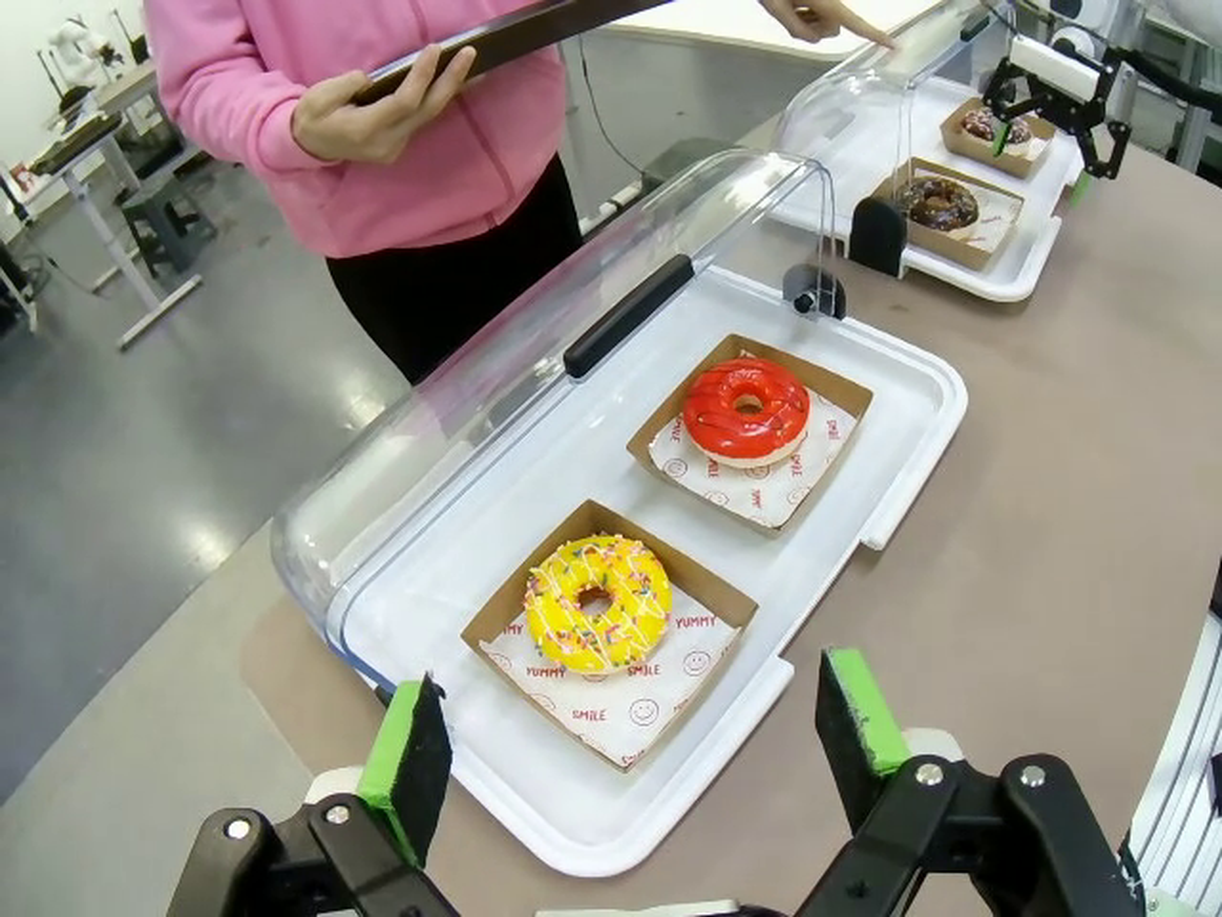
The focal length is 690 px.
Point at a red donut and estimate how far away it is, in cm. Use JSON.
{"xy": [745, 409], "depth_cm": 50.4}
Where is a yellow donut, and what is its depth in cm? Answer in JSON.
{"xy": [613, 568], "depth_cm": 43.5}
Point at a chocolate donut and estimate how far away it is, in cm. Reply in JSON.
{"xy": [940, 205], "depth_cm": 62.2}
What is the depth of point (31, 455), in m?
2.21
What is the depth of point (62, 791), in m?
1.29
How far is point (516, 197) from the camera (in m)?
0.74
